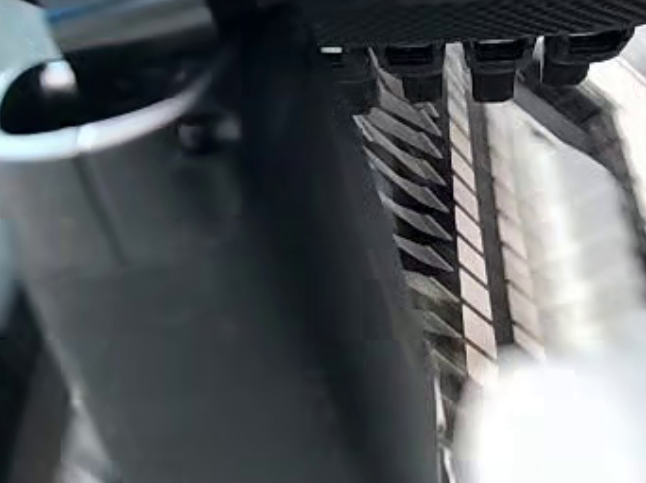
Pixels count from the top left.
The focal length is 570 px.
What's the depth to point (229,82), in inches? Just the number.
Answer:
2.0
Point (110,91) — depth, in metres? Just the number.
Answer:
0.055
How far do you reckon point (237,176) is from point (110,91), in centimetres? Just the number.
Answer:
1.4
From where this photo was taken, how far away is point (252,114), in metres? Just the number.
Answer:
0.052
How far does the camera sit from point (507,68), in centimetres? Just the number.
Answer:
11.9
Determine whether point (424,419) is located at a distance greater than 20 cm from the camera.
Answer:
nope
